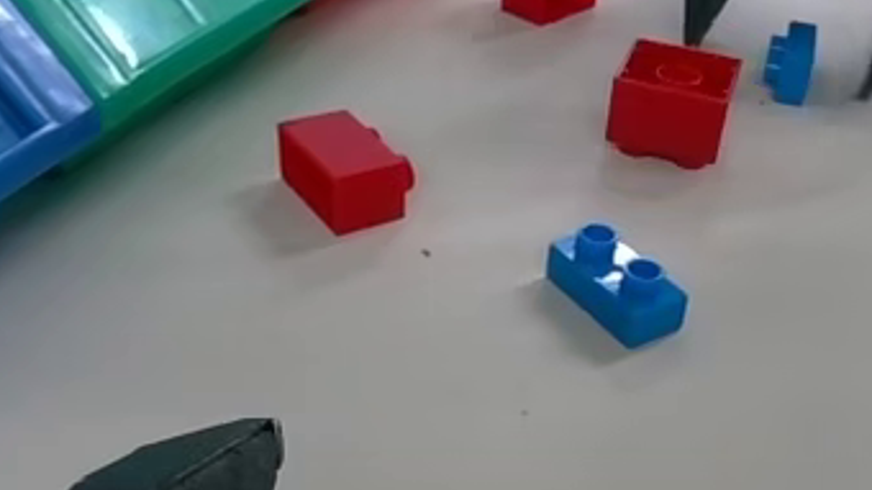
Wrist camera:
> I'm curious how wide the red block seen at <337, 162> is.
Approximately 2.3 cm.
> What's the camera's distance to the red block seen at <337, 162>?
Approximately 22.9 cm.
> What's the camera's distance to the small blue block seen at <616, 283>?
Approximately 21.3 cm.
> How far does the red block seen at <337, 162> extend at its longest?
Approximately 3.4 cm.
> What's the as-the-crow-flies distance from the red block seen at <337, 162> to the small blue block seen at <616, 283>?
Approximately 7.1 cm.
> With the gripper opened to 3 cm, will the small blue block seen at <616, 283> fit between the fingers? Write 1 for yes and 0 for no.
1
